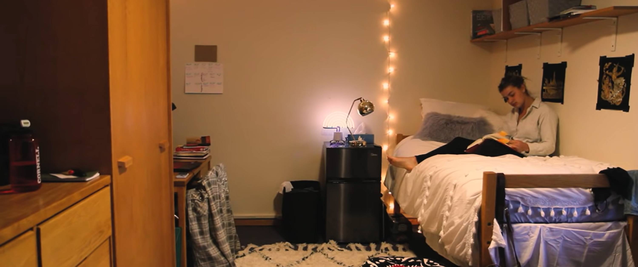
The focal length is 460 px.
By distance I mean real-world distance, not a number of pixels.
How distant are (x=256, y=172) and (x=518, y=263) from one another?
94.7 inches

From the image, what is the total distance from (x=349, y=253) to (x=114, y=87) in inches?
87.8

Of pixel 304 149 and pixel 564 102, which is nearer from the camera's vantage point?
pixel 564 102

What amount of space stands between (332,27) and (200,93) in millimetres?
1247

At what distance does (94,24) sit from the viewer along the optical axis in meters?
1.35

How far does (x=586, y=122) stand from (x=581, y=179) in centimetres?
94

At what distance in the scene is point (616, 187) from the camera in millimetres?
2057

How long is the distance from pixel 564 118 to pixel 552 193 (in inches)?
45.5

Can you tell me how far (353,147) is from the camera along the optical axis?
344 cm

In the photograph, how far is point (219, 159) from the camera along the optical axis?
154 inches

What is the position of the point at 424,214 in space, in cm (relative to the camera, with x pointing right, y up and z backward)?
(62, -48, -271)

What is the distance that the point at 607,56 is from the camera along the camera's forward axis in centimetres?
267

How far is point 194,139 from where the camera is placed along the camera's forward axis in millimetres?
3473

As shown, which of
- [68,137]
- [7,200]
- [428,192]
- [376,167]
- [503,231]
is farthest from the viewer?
[376,167]

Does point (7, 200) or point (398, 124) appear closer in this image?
point (7, 200)

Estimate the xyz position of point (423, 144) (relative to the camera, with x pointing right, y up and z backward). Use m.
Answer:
(0.80, -0.08, -3.50)

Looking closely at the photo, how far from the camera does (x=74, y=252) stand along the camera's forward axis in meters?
1.17

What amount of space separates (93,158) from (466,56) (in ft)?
11.1

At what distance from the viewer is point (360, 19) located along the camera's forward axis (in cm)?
389

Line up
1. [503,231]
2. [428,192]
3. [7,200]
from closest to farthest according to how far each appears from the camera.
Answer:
[7,200] < [503,231] < [428,192]

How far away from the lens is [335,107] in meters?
3.92

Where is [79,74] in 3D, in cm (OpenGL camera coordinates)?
(-71, 17, -135)

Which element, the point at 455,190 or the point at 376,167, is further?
the point at 376,167
